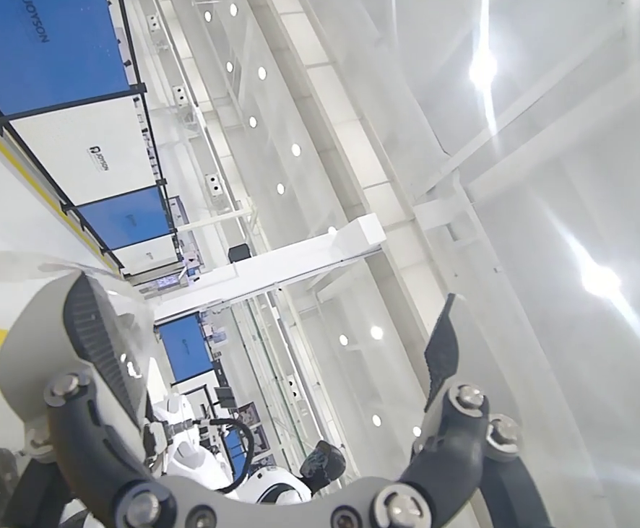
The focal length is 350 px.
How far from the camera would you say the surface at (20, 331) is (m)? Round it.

around 0.07 meters

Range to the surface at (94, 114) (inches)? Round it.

around 100 inches

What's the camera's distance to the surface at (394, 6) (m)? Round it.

around 4.43 meters

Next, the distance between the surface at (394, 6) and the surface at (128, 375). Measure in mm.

around 5494 millimeters

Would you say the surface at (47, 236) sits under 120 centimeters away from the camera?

no

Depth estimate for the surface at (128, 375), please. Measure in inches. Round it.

around 4 inches

